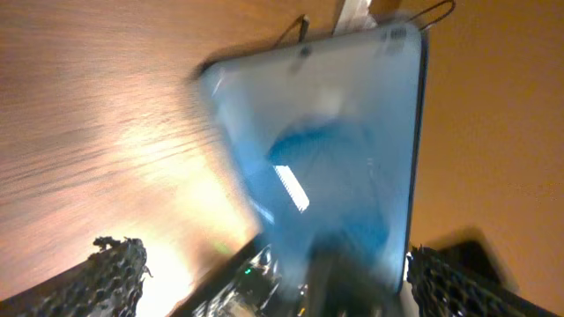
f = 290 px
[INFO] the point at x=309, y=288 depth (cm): 15.6
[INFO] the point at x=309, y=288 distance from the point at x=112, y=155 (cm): 17.9
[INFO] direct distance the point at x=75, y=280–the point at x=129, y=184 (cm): 20.5
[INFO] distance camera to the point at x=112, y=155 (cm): 22.3
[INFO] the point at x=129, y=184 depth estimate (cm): 25.1
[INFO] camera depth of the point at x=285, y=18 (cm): 33.6
